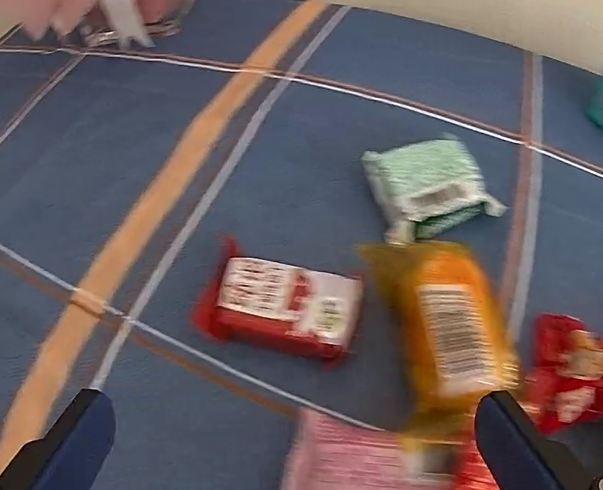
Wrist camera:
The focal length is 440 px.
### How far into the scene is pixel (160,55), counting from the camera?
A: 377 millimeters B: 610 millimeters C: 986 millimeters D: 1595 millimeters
A

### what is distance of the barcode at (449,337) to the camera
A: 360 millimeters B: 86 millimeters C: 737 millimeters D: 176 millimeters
D

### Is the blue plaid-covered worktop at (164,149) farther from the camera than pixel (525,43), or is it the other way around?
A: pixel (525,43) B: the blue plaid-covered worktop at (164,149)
A

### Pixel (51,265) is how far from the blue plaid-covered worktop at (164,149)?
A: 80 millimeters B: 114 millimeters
B

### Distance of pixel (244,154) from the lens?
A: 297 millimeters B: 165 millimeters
A

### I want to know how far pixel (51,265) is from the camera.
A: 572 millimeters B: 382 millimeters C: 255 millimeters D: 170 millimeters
C

